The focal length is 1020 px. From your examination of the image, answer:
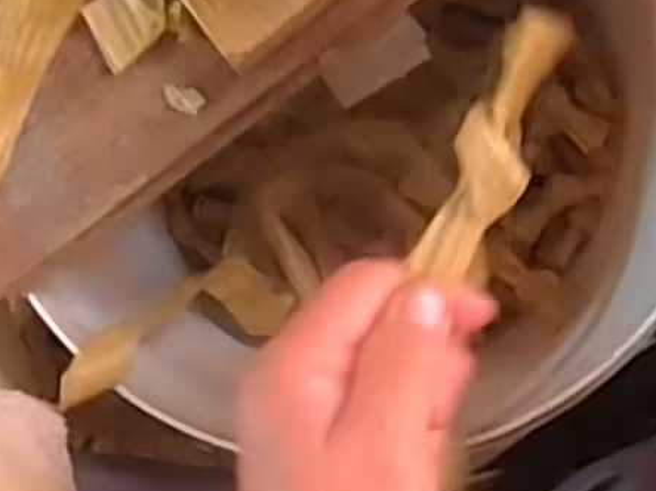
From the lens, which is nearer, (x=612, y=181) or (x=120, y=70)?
(x=120, y=70)

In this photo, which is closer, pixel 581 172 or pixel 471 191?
pixel 471 191

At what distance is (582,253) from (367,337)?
290mm

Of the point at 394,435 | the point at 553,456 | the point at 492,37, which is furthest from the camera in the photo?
the point at 492,37

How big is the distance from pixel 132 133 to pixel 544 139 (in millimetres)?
246

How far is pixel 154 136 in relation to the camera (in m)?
0.380

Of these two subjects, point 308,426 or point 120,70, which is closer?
point 308,426

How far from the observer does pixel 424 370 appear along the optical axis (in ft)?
0.940

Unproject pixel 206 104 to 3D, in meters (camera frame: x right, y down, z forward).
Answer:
(-0.045, -0.053, 0.379)

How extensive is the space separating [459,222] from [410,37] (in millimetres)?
120

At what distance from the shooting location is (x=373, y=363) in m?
0.287

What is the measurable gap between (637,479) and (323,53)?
19.7 centimetres

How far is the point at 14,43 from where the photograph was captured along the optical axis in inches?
14.87

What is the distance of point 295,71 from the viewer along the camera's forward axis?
38.2 cm

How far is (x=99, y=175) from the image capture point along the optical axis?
383mm

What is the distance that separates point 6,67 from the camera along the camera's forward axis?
0.378m

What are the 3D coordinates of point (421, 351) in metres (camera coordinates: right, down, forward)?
(0.026, 0.030, 0.288)

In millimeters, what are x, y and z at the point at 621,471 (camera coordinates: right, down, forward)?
(113, 88, 401)

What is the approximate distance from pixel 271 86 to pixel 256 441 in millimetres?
150

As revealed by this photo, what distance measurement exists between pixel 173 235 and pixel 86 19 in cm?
26.8

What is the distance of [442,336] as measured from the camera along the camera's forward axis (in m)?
0.294

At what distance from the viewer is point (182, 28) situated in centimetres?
37.5

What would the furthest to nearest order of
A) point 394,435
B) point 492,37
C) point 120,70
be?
point 492,37
point 120,70
point 394,435
